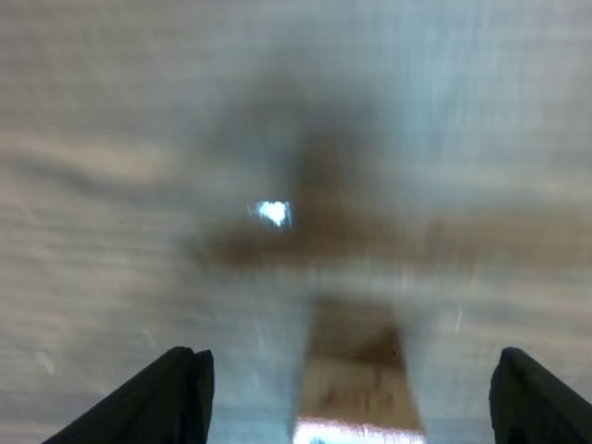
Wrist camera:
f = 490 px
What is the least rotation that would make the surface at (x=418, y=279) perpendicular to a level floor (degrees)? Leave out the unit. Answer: 90
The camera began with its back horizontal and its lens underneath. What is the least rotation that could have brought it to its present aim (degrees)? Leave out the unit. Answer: 9
